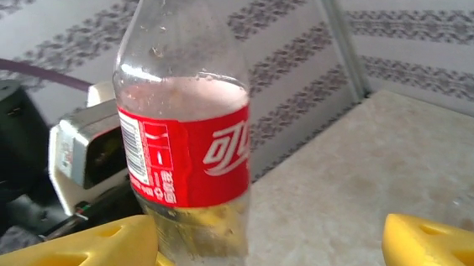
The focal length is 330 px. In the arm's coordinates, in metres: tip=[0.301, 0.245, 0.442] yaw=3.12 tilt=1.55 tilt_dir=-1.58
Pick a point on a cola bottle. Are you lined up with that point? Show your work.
Cola bottle: at (186, 137)
Spot straight below the gripper: below the image
Error right in the image ≈ -0.032 m
Error up in the image ≈ 0.049 m
Image right, in the arm's axes = (cos(yaw), sin(yaw)) = (cos(3.12), sin(3.12)) = (-1.000, 0.022)
Image up, in the arm's axes = (-sin(yaw), cos(yaw)) = (-0.022, -1.000)
Move = error right × image right + error up × image up = -0.032 × (-1.000, 0.022) + 0.049 × (-0.022, -1.000) = (0.031, -0.050) m
New position = tip + move = (0.301, 0.245) + (0.031, -0.050) = (0.332, 0.195) m
Length of the move = √(0.031² + (-0.050)²) = 0.059 m
Lined up (within 0.02 m)? 0.059 ≥ 0.02, so no
